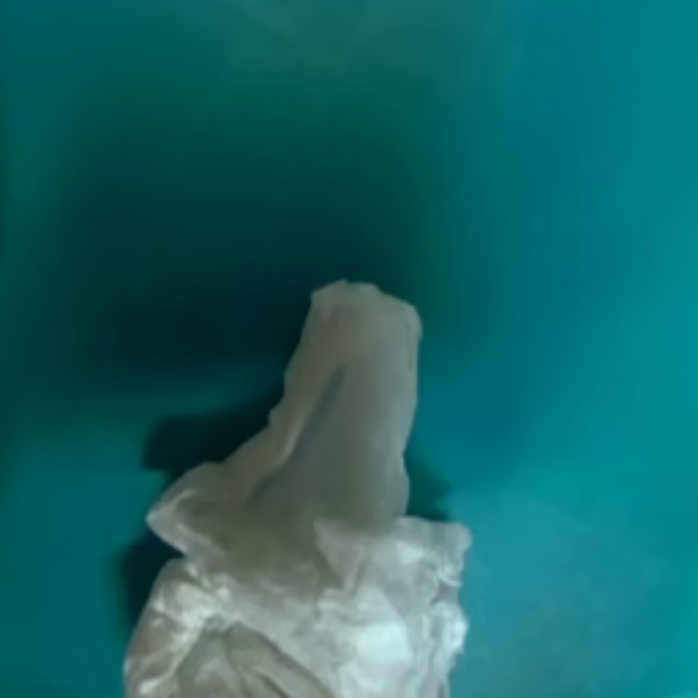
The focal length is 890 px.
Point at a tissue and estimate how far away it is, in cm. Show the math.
Position in the image: (298, 633)
Endpoints: (144, 607), (463, 618)
Span in the image = sqrt((463 - 144)**2 + (618 - 607)**2) = 319 px
True span ~ 4.3 cm
Distance = focal length * true span / span in the image = 890 * 4.3 / 319 = 12.0 cm
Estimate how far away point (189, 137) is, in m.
0.108
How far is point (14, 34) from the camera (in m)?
0.102
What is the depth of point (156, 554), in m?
0.126
